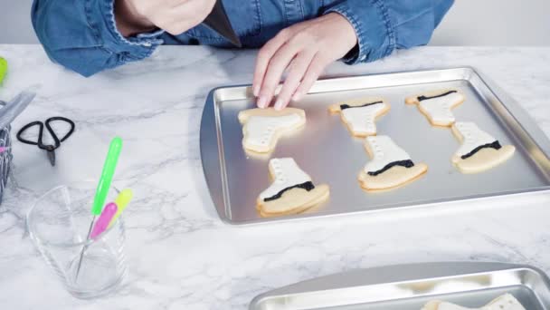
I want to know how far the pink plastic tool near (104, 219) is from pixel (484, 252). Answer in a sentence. The estimated distance from pixel (484, 252) to the pink plastic tool near (104, 219) is 13.3 in.
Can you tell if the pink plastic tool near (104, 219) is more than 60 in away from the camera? no
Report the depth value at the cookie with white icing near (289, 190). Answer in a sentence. The estimated depth of the cookie with white icing near (289, 190) from the camera is 33.6 in.
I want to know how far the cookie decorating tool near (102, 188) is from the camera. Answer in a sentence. From the lens, the cookie decorating tool near (102, 188) is about 30.2 in away.
